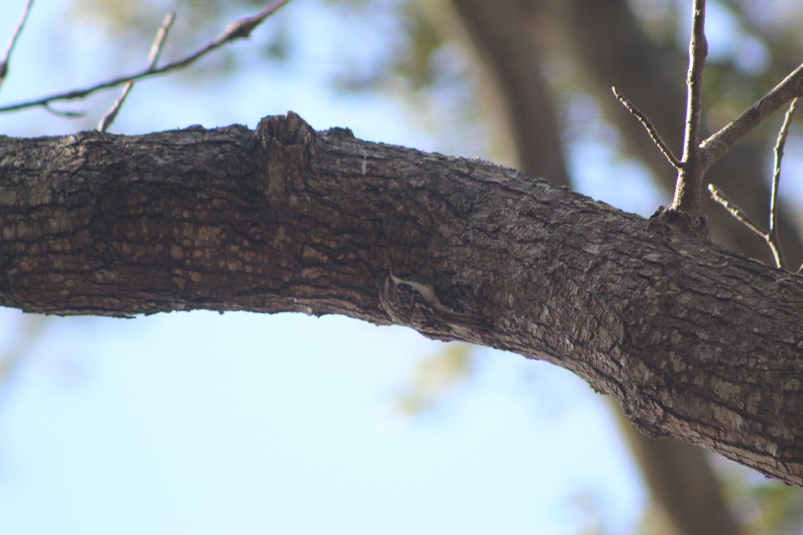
1. what is distance between the brown creeper at (423,307) and the thin branch at (777,182)
Measure in centimeters.
I'd say 39.4 centimeters.
2. what is distance between point (167,226) and the knot on branch at (681,222)
Measure in centimeters.
I'd say 51.4 centimeters.
3. what is distance between point (210,241) and point (599,354)
Measure in centimeters.
I'd say 41.2 centimeters.
4. Would you say the thin branch at (777,182) or point (599,354) is farther from the camera?
The thin branch at (777,182) is further away.
5. How far into the scene is the brown creeper, counting from the camera? Measure in centimeters.
Approximately 97.1 centimeters.
6. Where along the depth axis is the knot on branch at (681,222), counting from the camera? Measure in centimeters.
Roughly 91.3 centimeters from the viewpoint.
7. Estimate depth: point (210,241). Measure in centimeters.
That's 100.4 centimeters.
8. From this vantage point, how far off is point (314,290)? Measure in centimeters.
Estimated at 101.8 centimeters.
